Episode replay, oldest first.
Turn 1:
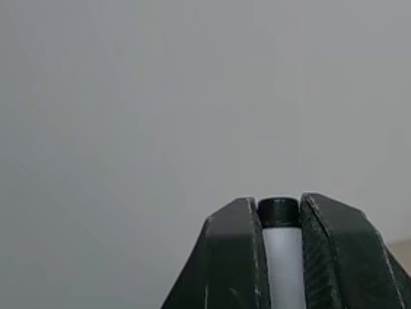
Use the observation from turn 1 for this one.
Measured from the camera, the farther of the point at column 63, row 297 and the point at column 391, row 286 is the point at column 63, row 297.
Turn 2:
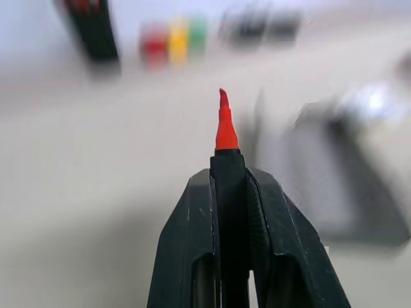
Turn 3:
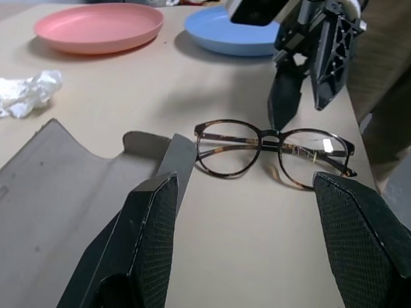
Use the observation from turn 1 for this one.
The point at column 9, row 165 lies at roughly 31 inches from the camera.
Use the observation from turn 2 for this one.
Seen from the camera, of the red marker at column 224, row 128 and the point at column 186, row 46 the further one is the point at column 186, row 46.
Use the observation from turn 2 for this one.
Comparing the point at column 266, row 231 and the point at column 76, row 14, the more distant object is the point at column 76, row 14.
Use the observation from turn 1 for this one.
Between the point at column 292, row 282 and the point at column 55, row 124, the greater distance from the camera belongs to the point at column 55, row 124.
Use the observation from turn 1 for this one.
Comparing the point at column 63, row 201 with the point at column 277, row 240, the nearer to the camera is the point at column 277, row 240.
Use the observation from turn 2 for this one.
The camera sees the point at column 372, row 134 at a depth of 12 inches.
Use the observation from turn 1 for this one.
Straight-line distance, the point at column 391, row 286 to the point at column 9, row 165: 30 inches.
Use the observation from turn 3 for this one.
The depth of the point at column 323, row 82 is 8 inches.
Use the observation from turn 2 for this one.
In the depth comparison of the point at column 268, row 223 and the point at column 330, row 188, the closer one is the point at column 268, row 223.
